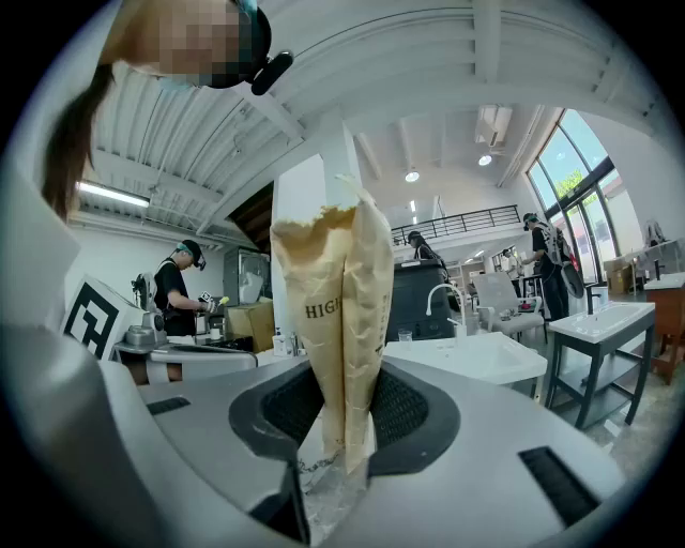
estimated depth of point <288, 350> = 1.016 m
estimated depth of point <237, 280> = 2.003 m
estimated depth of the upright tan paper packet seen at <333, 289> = 0.065 m
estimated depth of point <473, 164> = 4.253 m
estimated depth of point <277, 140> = 1.421 m
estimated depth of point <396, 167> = 5.005 m
